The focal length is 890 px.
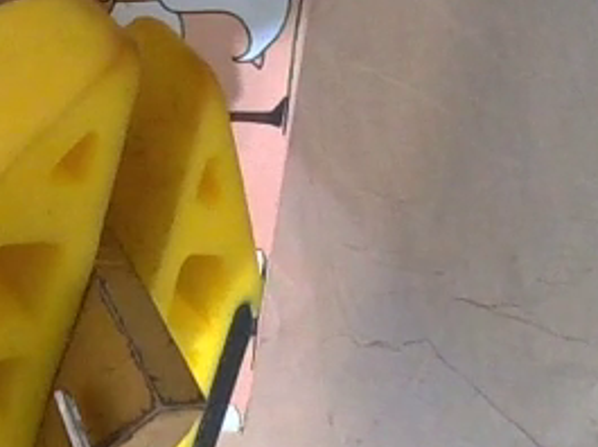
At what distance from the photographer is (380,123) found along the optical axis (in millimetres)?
251

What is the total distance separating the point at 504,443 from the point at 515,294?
0.111 ft

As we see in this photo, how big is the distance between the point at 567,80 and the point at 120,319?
4.99 inches

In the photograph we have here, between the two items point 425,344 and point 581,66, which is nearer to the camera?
point 581,66

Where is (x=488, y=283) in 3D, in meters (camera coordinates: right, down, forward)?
(0.043, 0.014, 0.211)

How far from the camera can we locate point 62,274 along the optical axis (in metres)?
0.09

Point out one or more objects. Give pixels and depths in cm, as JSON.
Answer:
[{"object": "pale marbled worktop", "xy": [578, 373], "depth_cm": 18.6}, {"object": "small brass block padlock", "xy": [127, 378], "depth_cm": 9.3}]

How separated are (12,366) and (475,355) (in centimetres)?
14.4

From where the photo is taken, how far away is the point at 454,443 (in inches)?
8.65

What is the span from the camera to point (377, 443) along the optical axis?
0.816 feet

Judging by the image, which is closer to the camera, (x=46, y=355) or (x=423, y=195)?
(x=46, y=355)

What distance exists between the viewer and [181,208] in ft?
0.34

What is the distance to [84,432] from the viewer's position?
0.10m

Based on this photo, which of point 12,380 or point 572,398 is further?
point 572,398

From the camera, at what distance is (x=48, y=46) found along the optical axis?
92 millimetres

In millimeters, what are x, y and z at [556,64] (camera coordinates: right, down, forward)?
(51, -31, 196)

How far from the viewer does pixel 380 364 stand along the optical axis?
0.815 ft
